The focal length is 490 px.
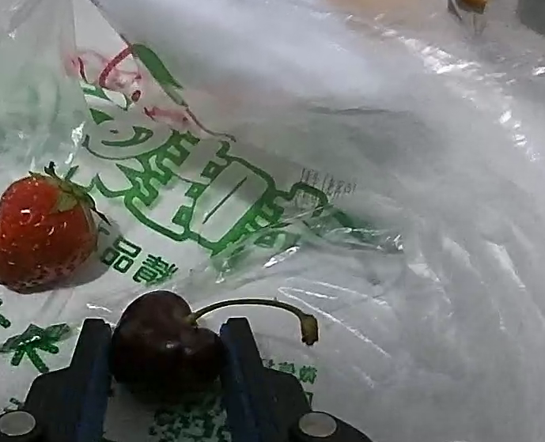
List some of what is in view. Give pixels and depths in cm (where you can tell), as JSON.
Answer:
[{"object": "clear plastic bag", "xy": [448, 202]}, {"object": "dark cherry", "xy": [168, 349], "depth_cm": 11.1}, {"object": "red strawberry", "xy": [41, 233], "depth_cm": 12.3}]

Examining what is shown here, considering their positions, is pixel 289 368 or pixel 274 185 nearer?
pixel 289 368

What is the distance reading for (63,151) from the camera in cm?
16.5

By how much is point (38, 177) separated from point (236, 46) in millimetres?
72

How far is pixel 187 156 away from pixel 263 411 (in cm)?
10.7

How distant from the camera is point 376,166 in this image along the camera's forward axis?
130 millimetres

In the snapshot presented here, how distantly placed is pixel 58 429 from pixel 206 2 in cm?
9.7

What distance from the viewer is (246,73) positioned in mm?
113

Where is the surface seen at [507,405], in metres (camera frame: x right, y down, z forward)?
(0.065, 0.048, 0.112)

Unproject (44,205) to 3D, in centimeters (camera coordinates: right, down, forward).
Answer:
(-6.3, -0.4, 12.5)

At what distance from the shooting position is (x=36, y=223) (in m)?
0.123

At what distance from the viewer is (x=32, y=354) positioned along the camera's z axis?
0.126 metres

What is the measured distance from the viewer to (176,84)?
4.72 inches

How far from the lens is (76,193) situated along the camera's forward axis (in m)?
0.134

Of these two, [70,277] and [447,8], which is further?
[447,8]

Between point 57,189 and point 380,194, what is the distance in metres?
0.092

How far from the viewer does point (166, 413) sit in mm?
121

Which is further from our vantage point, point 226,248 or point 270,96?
point 226,248
